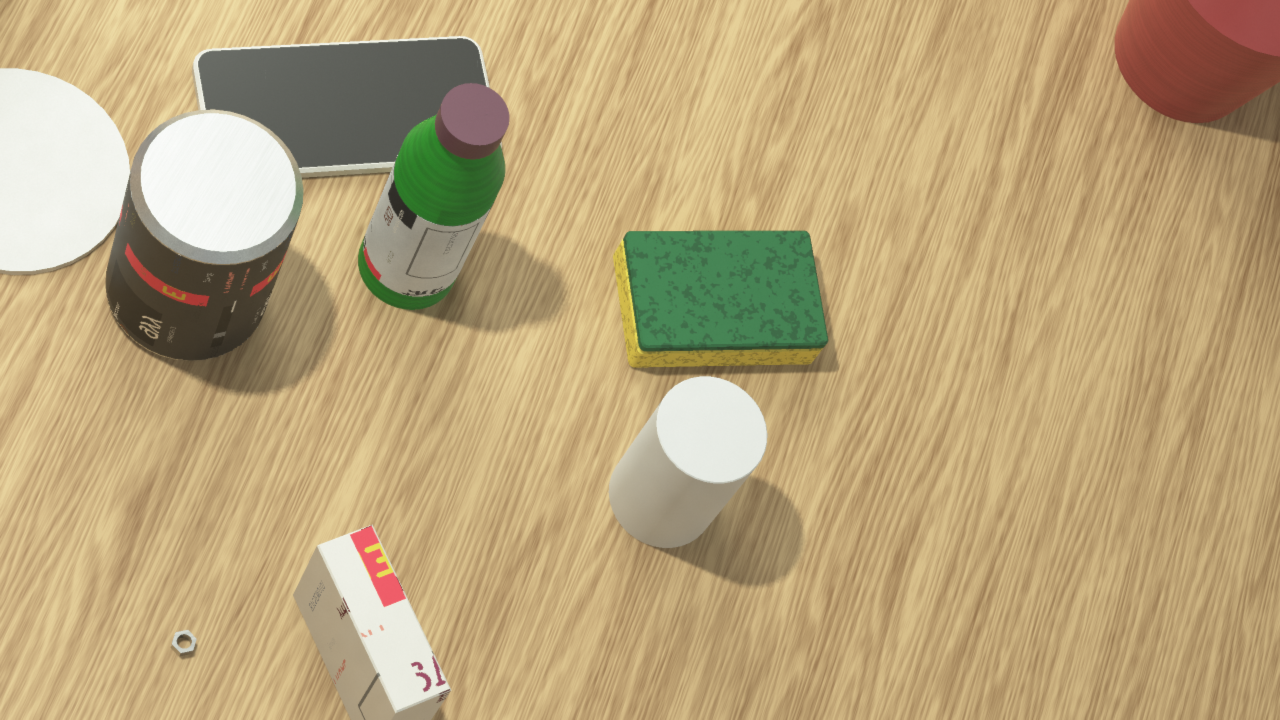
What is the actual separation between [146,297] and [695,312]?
0.860 ft

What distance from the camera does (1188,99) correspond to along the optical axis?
149.1cm

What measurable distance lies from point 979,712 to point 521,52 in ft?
1.28

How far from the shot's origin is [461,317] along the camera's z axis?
1357mm

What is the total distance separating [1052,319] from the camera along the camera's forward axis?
1446mm

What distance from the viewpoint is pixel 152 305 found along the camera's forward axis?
126.5 centimetres

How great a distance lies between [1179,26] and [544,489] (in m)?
0.40

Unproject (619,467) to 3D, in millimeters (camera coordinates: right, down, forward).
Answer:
(-9, 49, 1328)

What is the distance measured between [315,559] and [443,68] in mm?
286

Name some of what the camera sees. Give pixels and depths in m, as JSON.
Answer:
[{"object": "bottle", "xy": [436, 200], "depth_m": 1.257}, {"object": "nut", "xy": [188, 637], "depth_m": 1.255}]

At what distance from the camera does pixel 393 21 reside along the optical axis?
141.3 centimetres

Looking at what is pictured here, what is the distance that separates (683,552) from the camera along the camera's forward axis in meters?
1.34

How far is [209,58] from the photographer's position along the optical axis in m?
1.37

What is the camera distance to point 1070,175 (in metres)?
1.48

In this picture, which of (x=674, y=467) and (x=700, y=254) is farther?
(x=700, y=254)

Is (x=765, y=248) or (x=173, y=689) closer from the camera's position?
(x=173, y=689)

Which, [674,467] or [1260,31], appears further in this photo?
[1260,31]

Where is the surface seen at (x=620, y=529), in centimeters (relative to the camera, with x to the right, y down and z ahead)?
(-0.9, 7.8, 133.5)
